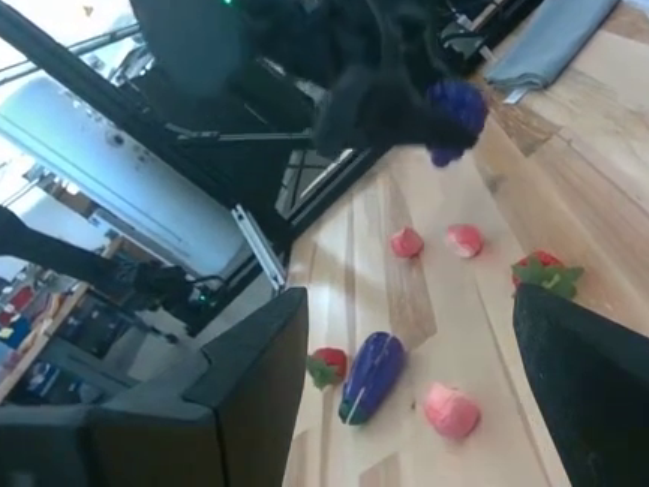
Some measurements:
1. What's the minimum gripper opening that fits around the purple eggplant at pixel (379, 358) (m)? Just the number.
0.033
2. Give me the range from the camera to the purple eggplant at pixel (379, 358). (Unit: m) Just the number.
0.371
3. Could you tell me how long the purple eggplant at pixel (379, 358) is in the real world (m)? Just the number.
0.072
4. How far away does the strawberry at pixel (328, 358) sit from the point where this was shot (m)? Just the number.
0.434
